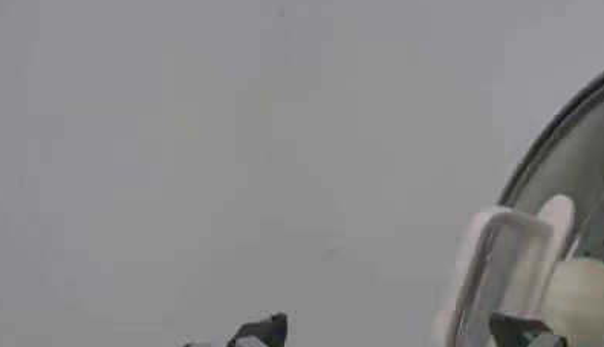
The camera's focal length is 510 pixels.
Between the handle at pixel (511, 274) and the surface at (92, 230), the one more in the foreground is the handle at pixel (511, 274).
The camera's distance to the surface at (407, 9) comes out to 55.3 centimetres.
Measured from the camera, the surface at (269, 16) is 55.4 centimetres away.
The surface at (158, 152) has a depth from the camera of 55.5 centimetres.
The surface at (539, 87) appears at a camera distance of 55.3 centimetres.
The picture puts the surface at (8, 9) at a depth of 55.3 centimetres.
